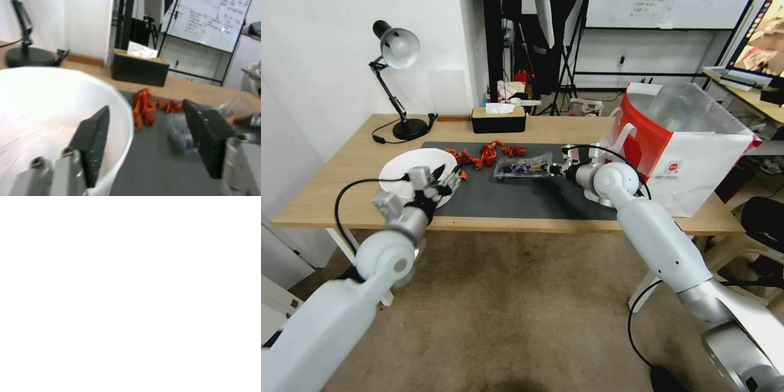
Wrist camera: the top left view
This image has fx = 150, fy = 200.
Please compare the mat at column 158, row 175 and the spot at pixel column 181, row 25 and say which is nearer to the camera.
Answer: mat at column 158, row 175
For this image, is the bowl at column 34, row 111 less than 20 inches away from the camera?
Answer: Yes.
How much distance separates the camera from the spot at pixel column 209, row 8 in inches? Just the number.
Answer: 93.9
Work out how far the spot at pixel column 71, row 76 is from the camera's viewpoint. [inches] Just the number.
Answer: 11.3
How far away does the spot at pixel column 60, row 27 sit from the point where this was shot in inches? Just the number.
Answer: 24.5
Estimate depth: the spot at pixel column 163, row 153. [inches] Just the number.
Answer: 12.4
What depth would a depth sensor at the camera report for the spot at pixel column 190, row 173 in inches? Just the number.
Answer: 11.3
